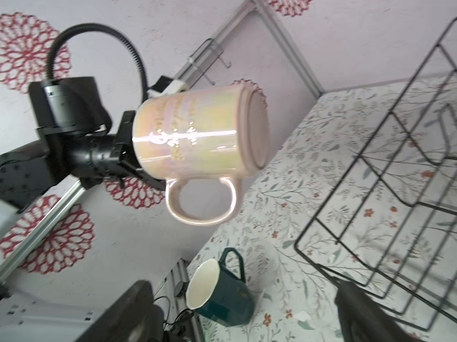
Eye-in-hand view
Which side of the green mug @ x=219, y=296 is its near side to the gripper, right or left, as the camera sees it?
right
Measuring the green mug @ x=219, y=296's sideways offset from the gripper along the camera's right-to-left axis, is it positive or negative?
positive
